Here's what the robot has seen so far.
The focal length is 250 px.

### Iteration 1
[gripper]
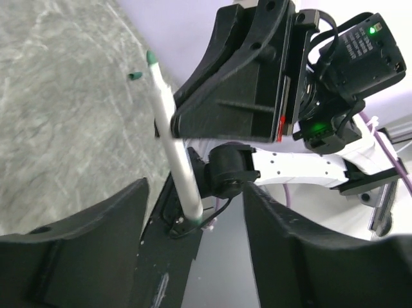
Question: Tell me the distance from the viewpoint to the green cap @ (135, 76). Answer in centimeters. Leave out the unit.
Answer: 49.4


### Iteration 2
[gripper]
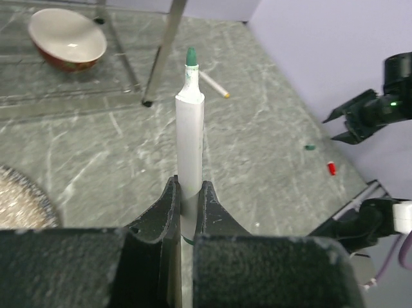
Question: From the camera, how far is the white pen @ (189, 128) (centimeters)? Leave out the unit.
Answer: 10.9

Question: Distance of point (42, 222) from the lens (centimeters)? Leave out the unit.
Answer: 33.9

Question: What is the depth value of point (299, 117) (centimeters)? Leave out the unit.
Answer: 75.4

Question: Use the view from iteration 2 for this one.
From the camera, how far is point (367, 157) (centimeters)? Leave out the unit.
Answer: 75.3


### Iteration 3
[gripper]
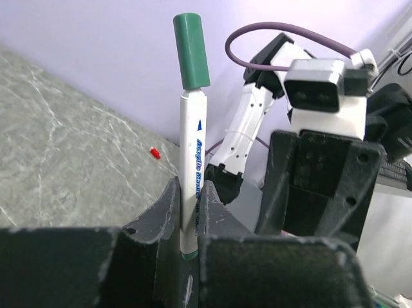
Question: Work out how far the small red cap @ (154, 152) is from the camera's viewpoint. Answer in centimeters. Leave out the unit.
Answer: 69.2

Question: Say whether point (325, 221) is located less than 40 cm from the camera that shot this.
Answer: Yes.

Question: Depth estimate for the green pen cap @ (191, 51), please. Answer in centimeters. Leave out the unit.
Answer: 10.5

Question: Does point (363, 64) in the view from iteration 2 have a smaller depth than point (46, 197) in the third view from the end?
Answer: No.

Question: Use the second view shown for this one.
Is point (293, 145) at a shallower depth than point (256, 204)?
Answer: No.

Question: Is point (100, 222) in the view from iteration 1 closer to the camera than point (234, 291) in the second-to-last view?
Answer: No.

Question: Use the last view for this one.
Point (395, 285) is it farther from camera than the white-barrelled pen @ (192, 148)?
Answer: Yes.

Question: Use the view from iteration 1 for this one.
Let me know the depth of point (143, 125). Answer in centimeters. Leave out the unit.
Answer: 47.2

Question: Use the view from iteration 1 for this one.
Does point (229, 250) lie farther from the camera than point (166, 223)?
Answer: Yes.

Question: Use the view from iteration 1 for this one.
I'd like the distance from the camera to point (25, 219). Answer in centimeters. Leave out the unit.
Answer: 26.2

